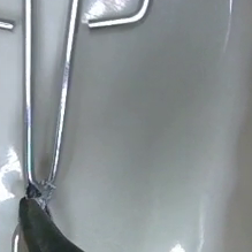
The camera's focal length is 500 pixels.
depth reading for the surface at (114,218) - 211 mm
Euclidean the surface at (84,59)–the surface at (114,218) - 66 mm
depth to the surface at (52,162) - 205 mm
